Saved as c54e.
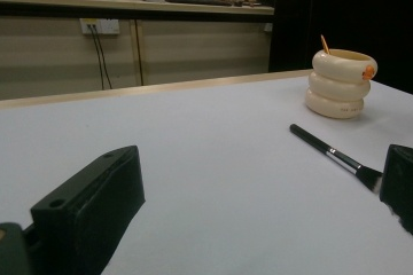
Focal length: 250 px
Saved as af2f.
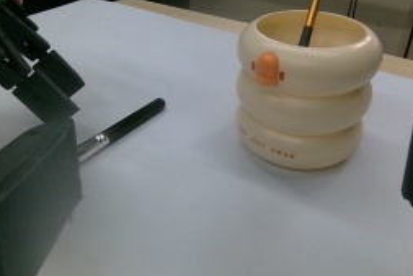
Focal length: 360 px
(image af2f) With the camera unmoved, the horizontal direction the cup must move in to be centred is left.
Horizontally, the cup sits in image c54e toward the right.
